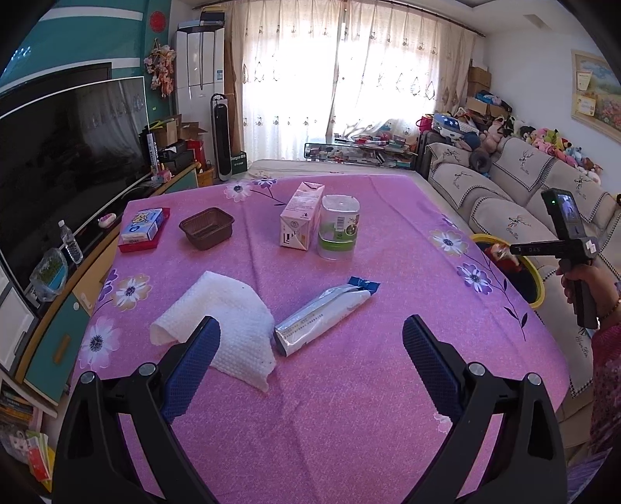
true width of the silver tube located at (326, 314) = 0.03 m
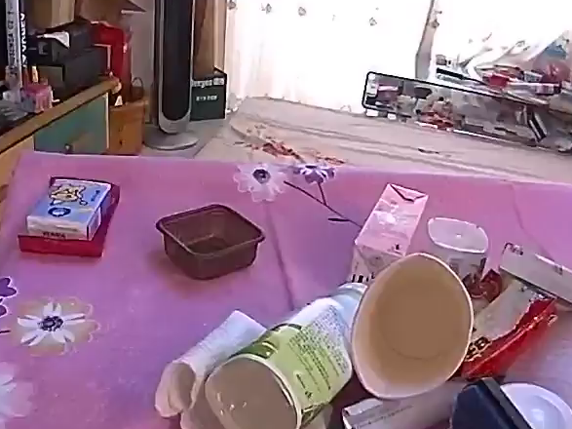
true width of the green-labelled can located at (283, 372) = 0.05 m
